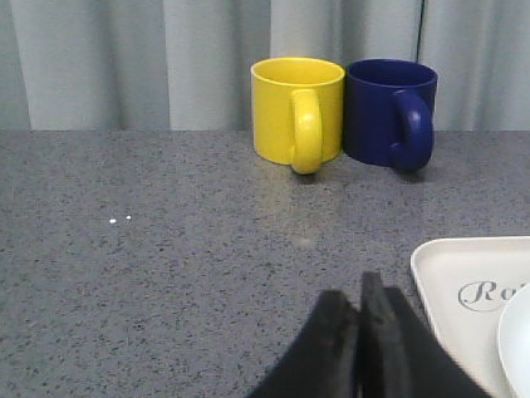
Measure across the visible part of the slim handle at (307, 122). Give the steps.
True size ≈ 7.4 cm
Edge pixels: (307, 89), (307, 173)
Size in the image = 173 - 89 = 84 px
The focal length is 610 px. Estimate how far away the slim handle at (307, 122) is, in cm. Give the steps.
Depth = focal length · true size / size in the image = 610 · 7.4 / 84 = 53.7 cm
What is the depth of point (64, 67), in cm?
60.6
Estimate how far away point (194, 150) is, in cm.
60.4
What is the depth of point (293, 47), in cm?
62.2
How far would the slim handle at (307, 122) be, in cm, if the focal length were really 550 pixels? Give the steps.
Depth = focal length · true size / size in the image = 550 · 7.4 / 84 = 48.5 cm
